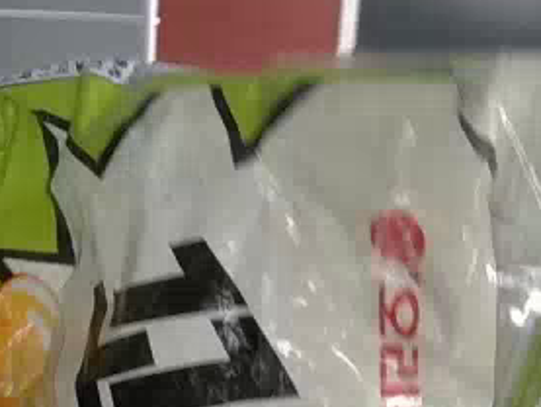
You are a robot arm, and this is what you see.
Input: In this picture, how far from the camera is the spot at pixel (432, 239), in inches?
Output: approximately 5.2 in
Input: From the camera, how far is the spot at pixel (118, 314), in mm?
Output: approximately 135 mm
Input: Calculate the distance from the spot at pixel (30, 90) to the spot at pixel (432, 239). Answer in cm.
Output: approximately 8.3 cm
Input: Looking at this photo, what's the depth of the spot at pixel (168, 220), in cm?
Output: approximately 13.5 cm
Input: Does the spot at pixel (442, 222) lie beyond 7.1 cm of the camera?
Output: yes
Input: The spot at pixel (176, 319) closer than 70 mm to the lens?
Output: no
